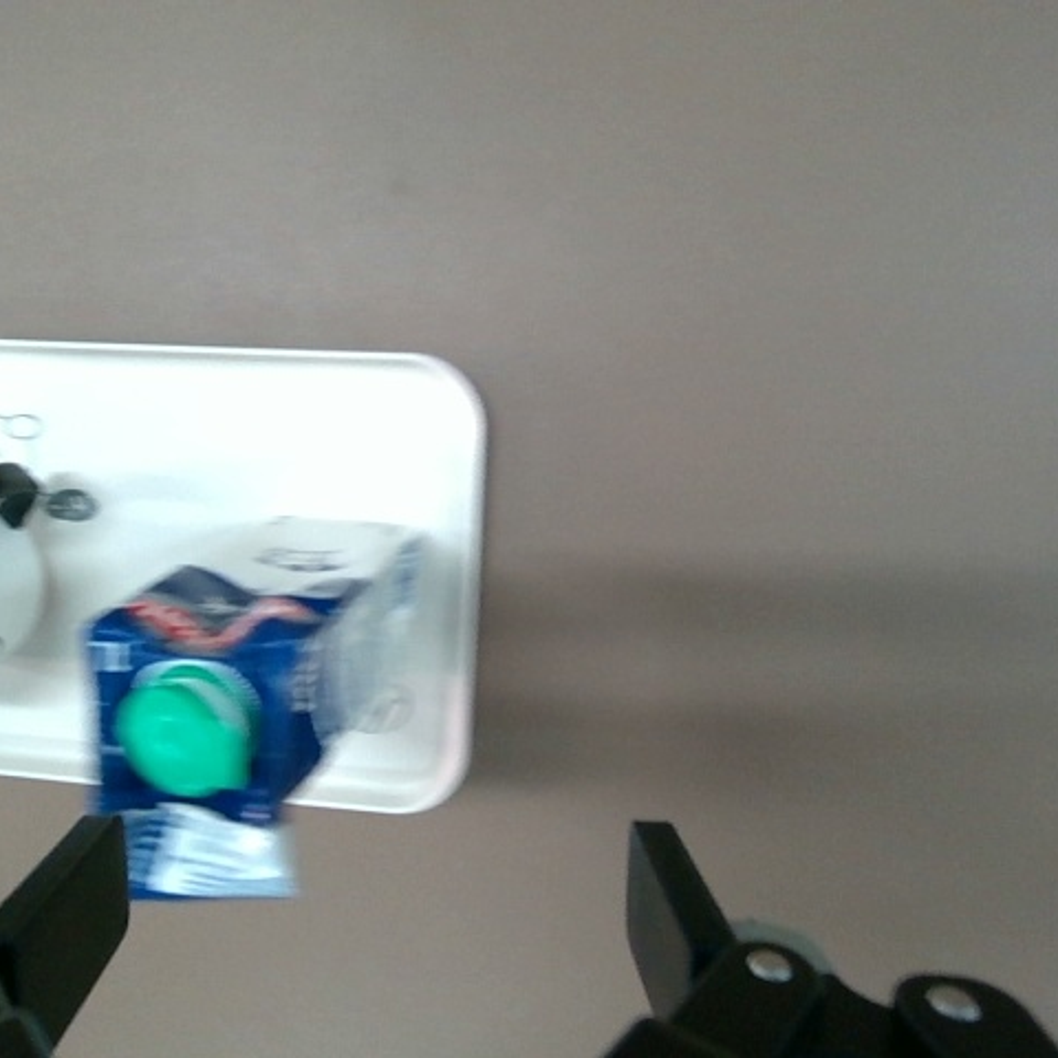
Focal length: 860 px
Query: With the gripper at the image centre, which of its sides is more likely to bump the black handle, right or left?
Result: Left.
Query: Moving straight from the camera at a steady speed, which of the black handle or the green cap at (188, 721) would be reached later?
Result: The black handle.
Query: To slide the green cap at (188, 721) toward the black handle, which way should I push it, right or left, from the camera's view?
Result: Left.
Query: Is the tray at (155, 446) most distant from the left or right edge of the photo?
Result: Right.
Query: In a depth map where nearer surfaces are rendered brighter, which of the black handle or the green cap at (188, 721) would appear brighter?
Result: The green cap.
